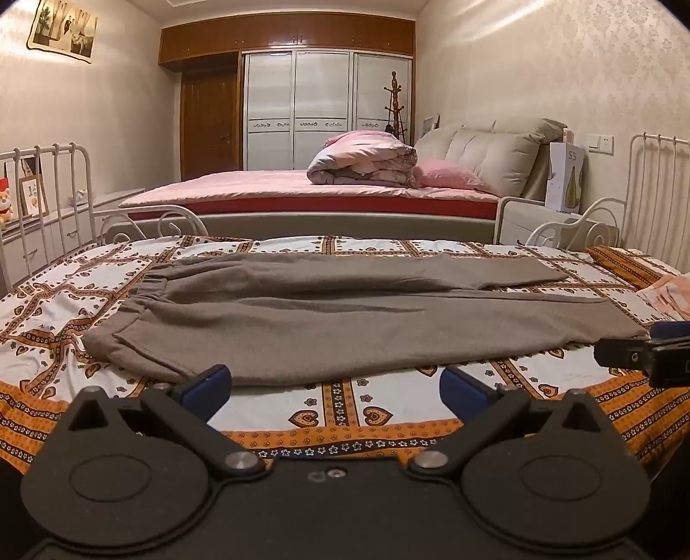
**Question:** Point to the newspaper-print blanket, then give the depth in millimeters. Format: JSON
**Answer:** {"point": null, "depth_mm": null}

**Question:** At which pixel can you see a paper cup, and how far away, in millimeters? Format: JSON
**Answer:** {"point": null, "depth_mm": null}

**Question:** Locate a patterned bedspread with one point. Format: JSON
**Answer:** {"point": [345, 405]}

